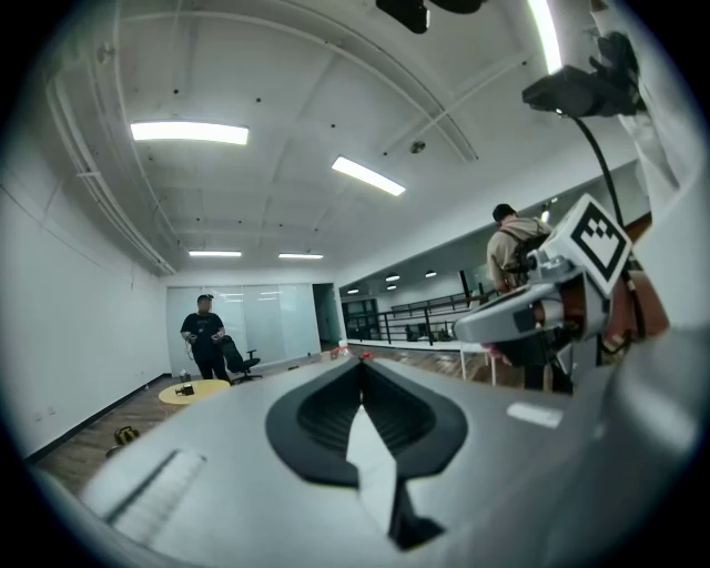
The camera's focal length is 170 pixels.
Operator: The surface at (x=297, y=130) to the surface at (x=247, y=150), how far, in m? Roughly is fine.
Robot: 0.9 m
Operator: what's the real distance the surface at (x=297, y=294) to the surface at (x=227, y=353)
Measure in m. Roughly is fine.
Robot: 2.9 m
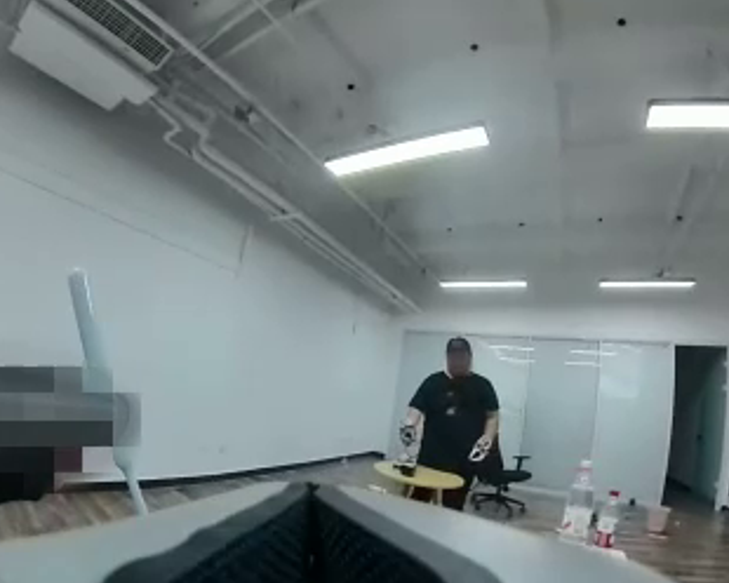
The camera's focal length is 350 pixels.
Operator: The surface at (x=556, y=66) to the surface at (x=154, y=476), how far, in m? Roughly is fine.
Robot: 4.8 m
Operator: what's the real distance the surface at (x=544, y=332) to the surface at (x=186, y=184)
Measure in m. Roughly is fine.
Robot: 5.5 m
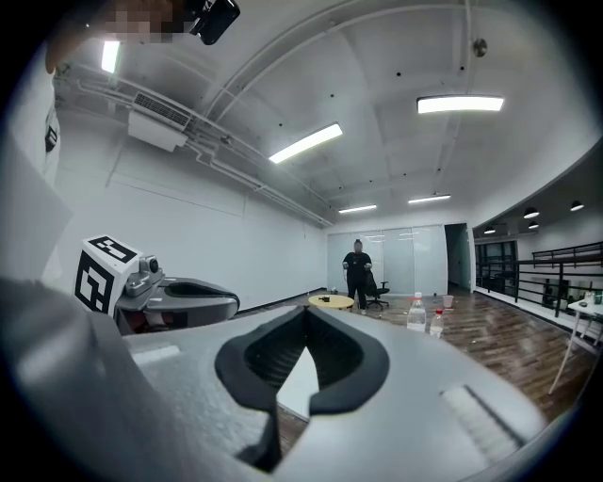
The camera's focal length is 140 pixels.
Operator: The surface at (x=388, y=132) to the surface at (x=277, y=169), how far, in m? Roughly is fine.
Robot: 2.8 m
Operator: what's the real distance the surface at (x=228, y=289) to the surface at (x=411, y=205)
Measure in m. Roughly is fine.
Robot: 6.2 m
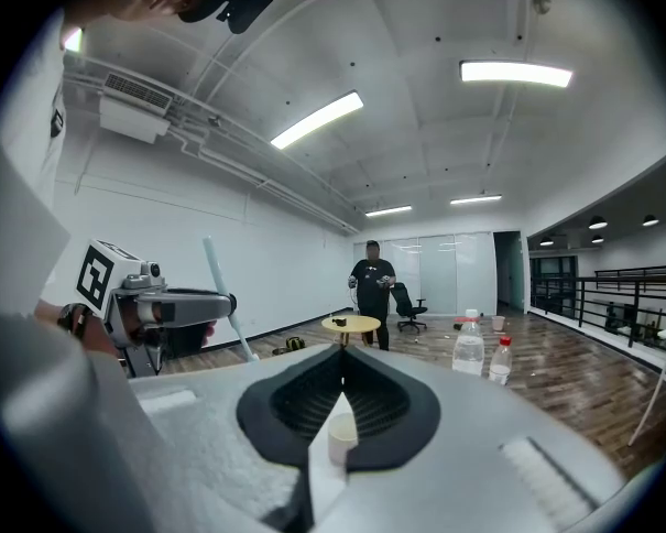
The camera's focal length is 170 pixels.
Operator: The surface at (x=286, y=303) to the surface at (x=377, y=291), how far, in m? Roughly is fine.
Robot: 2.3 m
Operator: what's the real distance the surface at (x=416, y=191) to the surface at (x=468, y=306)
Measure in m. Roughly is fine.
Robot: 3.7 m
